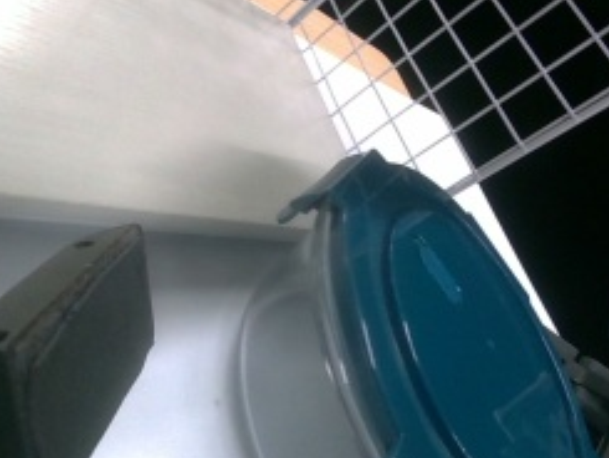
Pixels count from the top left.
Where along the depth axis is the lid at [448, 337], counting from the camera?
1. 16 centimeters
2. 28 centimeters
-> 1
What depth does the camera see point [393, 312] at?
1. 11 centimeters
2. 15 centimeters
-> 2
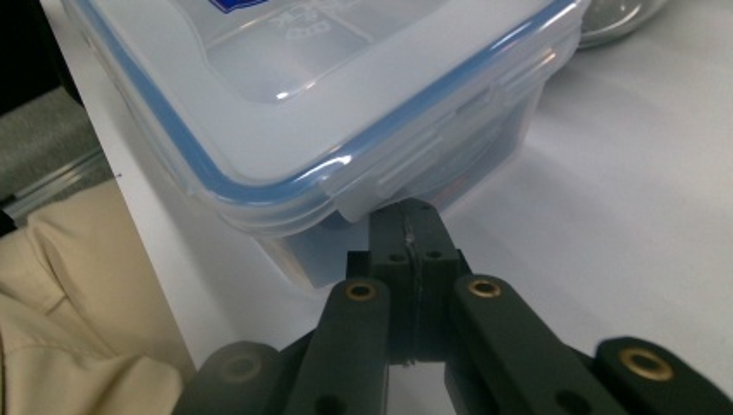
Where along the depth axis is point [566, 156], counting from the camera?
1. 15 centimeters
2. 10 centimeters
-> 1
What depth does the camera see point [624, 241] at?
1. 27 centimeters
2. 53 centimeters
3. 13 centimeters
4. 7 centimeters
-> 3
